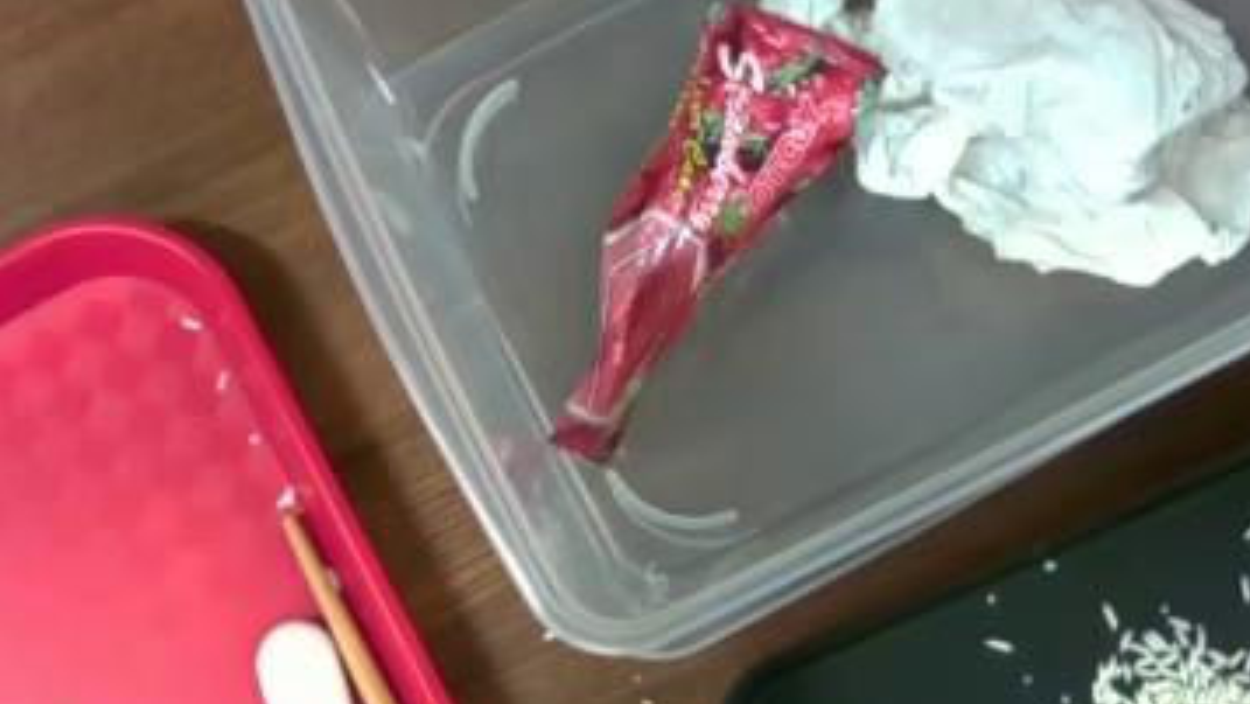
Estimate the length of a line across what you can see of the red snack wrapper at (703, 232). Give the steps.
True span ≈ 13.3 cm
Edges: (589, 456), (807, 29)
Apparent span = √((807 - 589)² + (456 - 29)²) = 479 px
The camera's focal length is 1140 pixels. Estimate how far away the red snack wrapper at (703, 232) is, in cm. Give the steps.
Depth = focal length · true span / apparent span = 1140 · 13.3 / 479 = 31.7 cm
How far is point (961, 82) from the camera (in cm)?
29.4
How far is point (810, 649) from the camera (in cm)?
31.0
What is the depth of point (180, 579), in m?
0.321
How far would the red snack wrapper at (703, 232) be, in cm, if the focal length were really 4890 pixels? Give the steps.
Depth = focal length · true span / apparent span = 4890 · 13.3 / 479 = 135.8 cm
